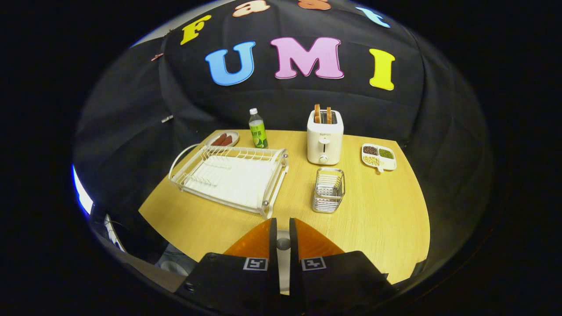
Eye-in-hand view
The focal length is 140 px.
Going by depth from the camera, is the wooden table at pixel 373,210 the nearer one relative to the divided dish at pixel 379,157? Format: JSON

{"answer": true}

Going by depth from the camera, is point 292,211 the nearer one relative to the bottle at pixel 258,129? Format: JSON

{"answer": true}

Going by depth from the camera, is the white toaster at pixel 324,140 the nearer one relative to point 326,233? Format: JSON

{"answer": false}

Going by depth from the camera, is the dish rack at pixel 232,175 the nearer one relative to the basket at pixel 328,189? Format: JSON

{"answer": false}

Going by depth from the camera, is the small dish at pixel 222,139 the nearer one relative to point 245,253? Format: JSON

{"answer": false}

Going by depth from the camera, is point 348,87 the nearer one relative to point 282,207? Format: JSON

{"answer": false}

Please report the distance between the lens and point 171,123. [inches] Format: JSON

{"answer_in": 31.6}

What depth would a depth sensor at the camera report for point 274,198 in inches? Format: JSON

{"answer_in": 15.4}

